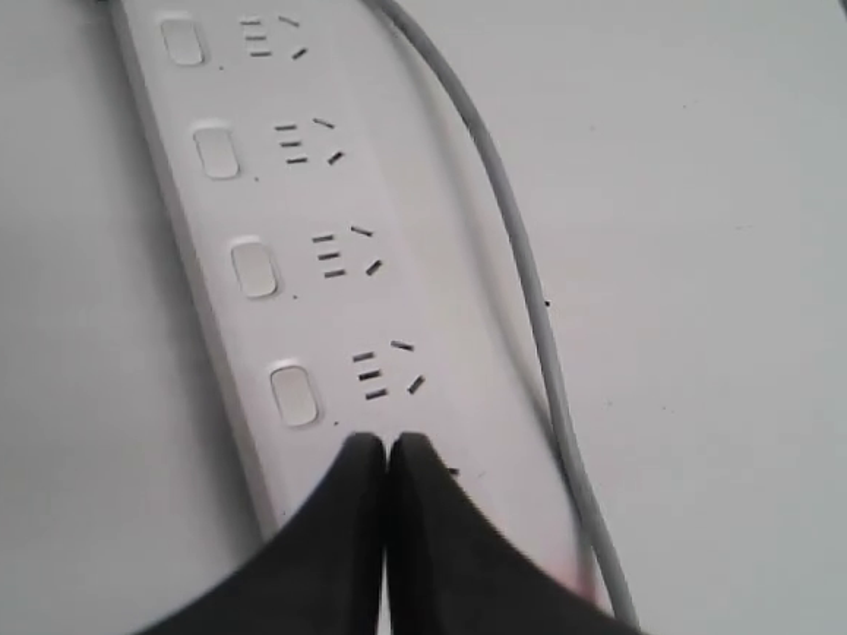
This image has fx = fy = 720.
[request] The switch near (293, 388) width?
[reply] Something like 1.1 centimeters.
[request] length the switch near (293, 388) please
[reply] around 1.8 centimeters
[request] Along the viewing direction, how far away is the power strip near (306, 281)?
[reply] That's 22.8 centimeters.
